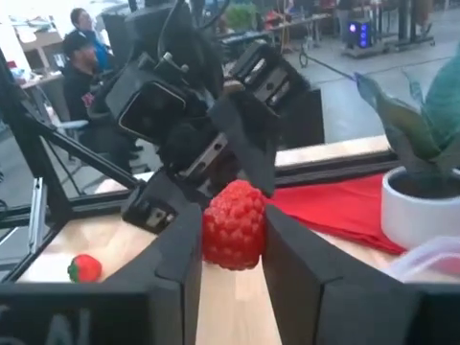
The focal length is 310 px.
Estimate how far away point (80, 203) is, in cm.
69.6
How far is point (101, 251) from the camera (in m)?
0.543
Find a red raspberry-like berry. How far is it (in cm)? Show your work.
Pixel: (233, 223)
Edges: (231, 269), (236, 179)
Apparent size = sqrt((236 - 231)^2 + (269 - 179)^2) = 90 px
True size ≈ 3.0 cm
Depth = focal length * true size / apparent size = 310 * 3.0 / 90 = 10.3 cm
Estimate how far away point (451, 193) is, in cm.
35.7
